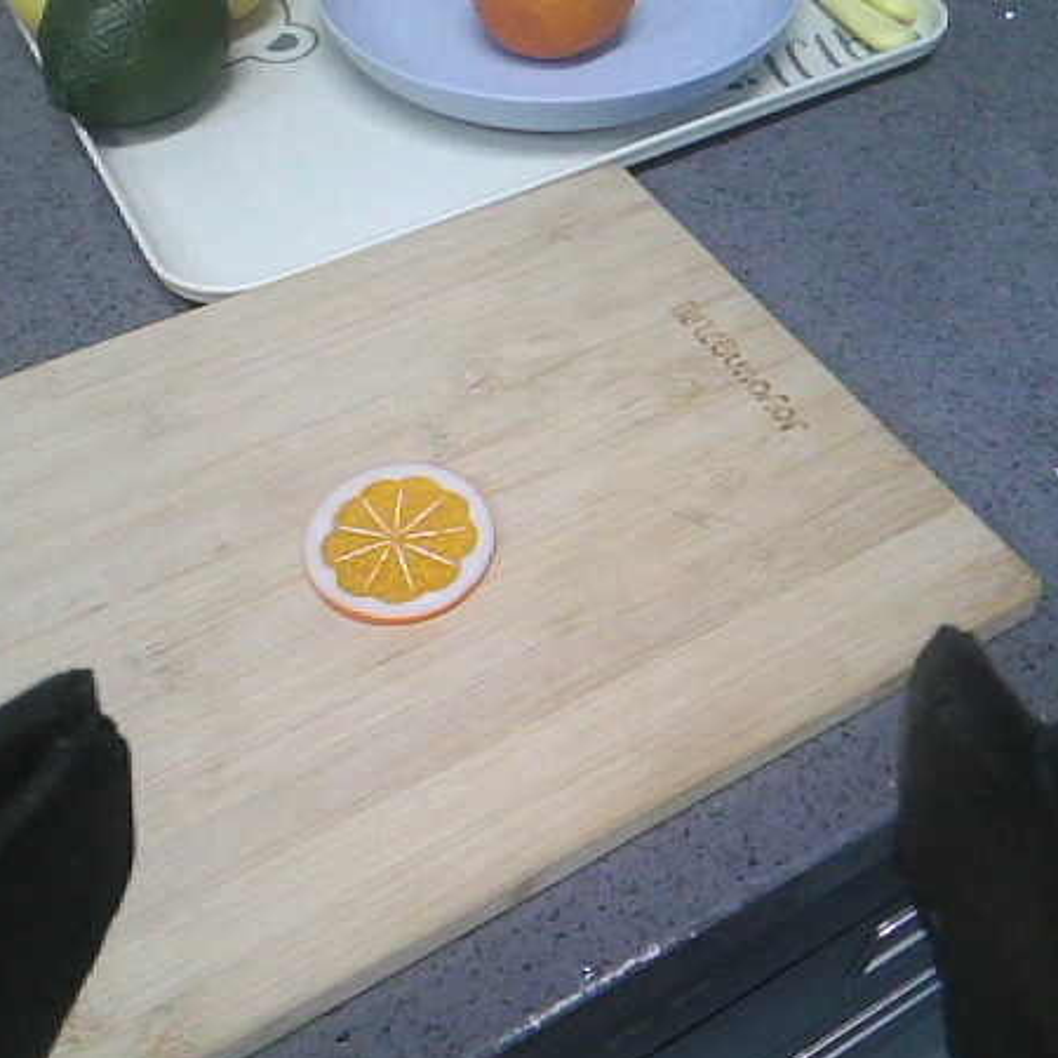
One statement says the light wooden cutting board at pixel column 732, row 563 is right of the image centre; another says it is left. Which should be accepted, the second or the first?
[A] the second
[B] the first
Answer: [B] the first
To set a cup down as far from the light wooden cutting board at pixel column 732, row 563 as possible, which side of the image should it go on, right or left?
[A] right
[B] left
Answer: [B] left
